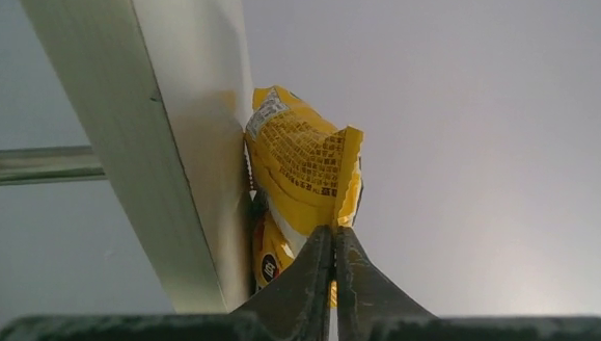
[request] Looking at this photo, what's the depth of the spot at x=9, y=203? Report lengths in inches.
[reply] Looks like 19.7 inches.
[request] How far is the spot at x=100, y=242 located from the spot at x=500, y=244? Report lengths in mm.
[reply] Estimated: 477 millimetres.
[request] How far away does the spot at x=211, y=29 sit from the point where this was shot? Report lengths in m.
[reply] Looks like 0.129 metres.
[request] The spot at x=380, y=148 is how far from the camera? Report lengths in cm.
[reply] Somewhere near 50.8 centimetres.
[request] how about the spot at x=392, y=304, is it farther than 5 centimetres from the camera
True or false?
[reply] True.
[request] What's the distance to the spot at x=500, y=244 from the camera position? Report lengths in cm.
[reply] 54.1 centimetres from the camera.
